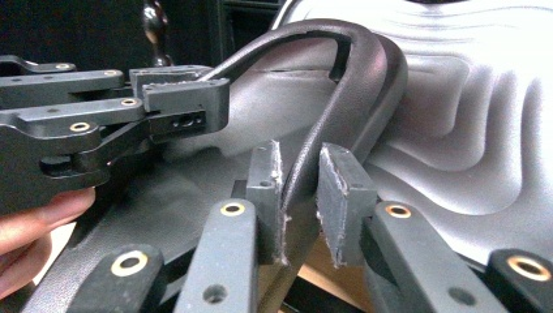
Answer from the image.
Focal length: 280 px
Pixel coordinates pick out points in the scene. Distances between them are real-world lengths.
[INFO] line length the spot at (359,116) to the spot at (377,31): 18 cm
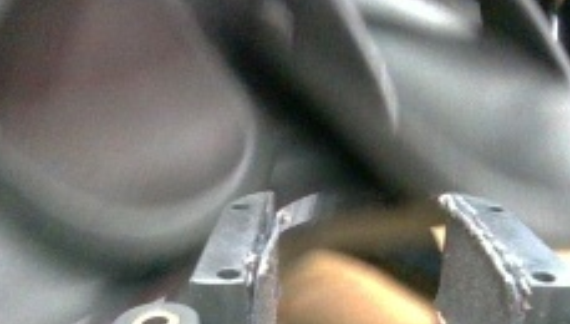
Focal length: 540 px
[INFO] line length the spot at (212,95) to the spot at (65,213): 7 cm
